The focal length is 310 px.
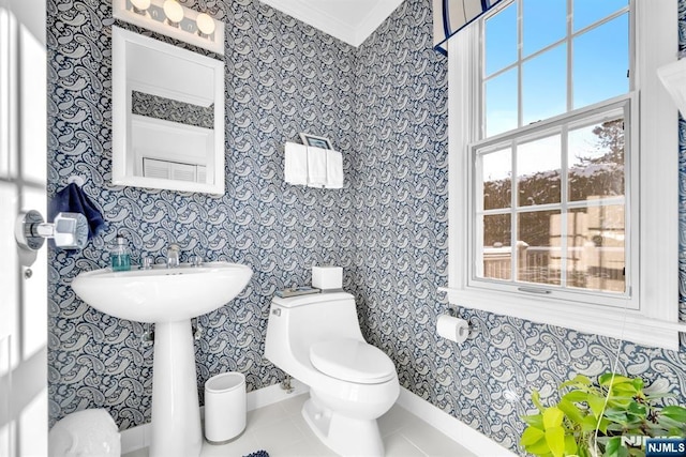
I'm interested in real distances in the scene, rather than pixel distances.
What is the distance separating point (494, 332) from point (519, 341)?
0.36ft

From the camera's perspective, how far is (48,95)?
1.32m

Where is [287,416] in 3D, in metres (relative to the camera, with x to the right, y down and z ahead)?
(-0.31, 1.05, 1.73)

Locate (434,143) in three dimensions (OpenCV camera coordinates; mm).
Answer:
(492, -454, 1662)

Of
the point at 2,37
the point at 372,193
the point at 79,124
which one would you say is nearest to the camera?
the point at 2,37

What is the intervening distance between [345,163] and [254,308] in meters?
1.15

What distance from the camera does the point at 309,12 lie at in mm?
2010

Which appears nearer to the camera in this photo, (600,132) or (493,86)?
(600,132)

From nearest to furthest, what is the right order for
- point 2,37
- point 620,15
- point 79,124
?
point 2,37 < point 620,15 < point 79,124

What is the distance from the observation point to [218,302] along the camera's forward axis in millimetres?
1286

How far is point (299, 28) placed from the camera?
2.02 m

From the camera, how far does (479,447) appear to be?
1435 millimetres

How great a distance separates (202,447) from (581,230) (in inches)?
75.1

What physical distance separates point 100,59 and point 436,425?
2.45m

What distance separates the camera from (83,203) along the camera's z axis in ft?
4.30

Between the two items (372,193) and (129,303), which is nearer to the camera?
(129,303)

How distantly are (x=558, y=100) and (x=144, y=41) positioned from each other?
1.88 m

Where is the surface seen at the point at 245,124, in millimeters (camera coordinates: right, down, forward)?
(-566, -607, 1808)

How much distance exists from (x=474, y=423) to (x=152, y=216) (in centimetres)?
185

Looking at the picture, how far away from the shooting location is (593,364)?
107cm

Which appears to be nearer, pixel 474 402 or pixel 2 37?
pixel 2 37

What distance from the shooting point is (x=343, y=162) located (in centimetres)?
221

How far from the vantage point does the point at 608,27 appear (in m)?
1.12
